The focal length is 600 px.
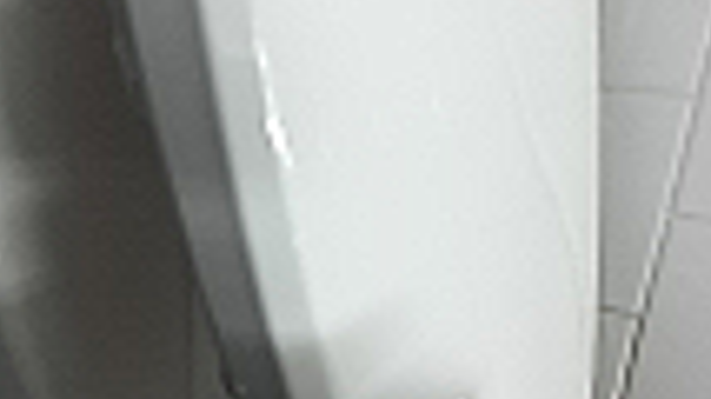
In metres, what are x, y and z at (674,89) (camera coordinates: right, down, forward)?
(0.217, -0.074, 0.407)

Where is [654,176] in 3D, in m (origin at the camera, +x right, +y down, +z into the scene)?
(0.212, -0.016, 0.421)

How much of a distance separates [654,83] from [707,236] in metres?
0.112

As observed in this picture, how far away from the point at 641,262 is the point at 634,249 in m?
0.011

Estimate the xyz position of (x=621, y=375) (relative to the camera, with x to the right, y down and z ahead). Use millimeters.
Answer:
(203, 135, 443)

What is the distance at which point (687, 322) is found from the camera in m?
0.419

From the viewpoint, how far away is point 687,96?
0.403 meters

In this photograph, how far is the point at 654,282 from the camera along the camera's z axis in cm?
42.7

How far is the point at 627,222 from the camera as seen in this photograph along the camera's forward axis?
0.431 m

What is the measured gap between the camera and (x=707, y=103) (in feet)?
1.305

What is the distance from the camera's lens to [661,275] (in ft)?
1.393

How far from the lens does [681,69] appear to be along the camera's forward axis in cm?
40.3

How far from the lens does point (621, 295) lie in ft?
1.437

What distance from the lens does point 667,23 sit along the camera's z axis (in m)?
0.403
